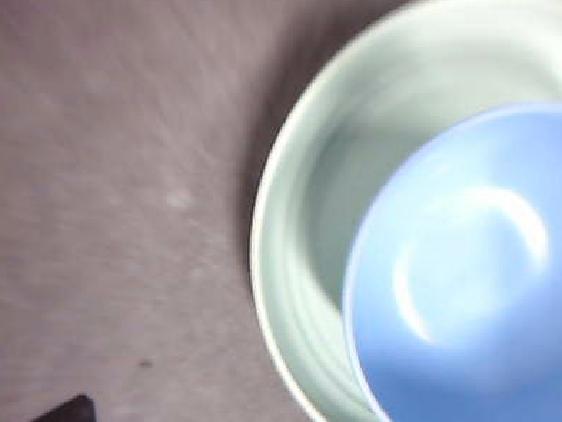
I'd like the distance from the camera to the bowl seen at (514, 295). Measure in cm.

27.4 cm

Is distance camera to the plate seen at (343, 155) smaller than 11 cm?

no

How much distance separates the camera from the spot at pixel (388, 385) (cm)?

24.1 cm

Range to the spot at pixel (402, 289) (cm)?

27.2 cm

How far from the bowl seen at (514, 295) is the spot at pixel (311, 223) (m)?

0.095 m

